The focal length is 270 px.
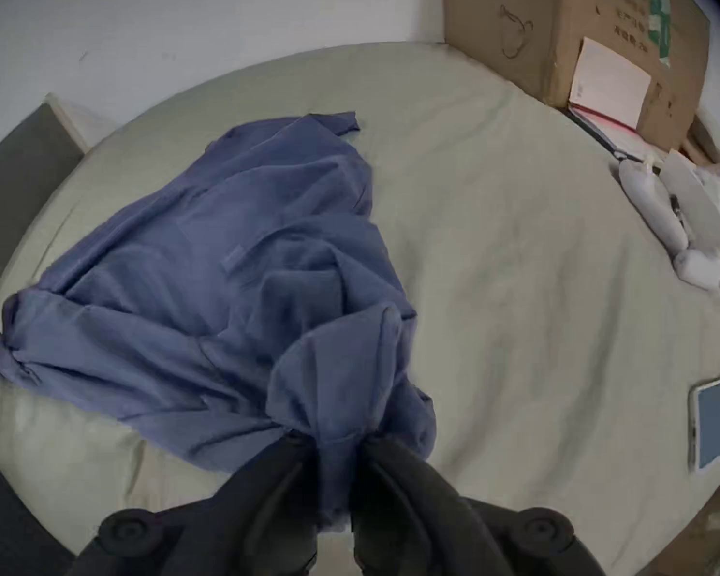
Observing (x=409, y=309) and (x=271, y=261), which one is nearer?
(x=409, y=309)

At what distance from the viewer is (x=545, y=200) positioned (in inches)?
8.14

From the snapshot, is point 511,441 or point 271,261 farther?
point 271,261

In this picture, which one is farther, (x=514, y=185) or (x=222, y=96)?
(x=222, y=96)

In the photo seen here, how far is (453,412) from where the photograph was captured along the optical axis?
12.6 cm

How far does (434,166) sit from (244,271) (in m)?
0.187

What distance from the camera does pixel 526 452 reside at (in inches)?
4.40

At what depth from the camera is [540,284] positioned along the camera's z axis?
163mm

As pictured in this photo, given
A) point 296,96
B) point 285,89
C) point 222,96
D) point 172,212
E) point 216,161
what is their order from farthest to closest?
point 222,96
point 285,89
point 296,96
point 216,161
point 172,212

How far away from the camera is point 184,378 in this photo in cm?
15.6

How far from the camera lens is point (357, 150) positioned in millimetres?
250

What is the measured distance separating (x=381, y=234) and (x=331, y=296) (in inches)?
2.27

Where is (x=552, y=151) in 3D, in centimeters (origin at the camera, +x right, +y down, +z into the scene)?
(23.2, -16.5, 25.3)

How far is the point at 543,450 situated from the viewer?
0.111 meters

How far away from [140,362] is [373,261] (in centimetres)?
19.2

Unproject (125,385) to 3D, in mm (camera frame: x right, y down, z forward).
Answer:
(-181, 73, 151)

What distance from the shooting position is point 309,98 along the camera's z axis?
1.167 ft

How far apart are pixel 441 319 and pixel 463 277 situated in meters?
0.035

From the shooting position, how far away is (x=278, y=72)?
0.515 m

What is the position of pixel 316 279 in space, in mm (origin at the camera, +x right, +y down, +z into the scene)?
(-27, -6, 172)

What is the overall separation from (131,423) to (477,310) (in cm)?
25.7

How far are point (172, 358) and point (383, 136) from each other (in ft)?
0.930

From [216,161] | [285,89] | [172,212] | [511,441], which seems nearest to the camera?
[511,441]
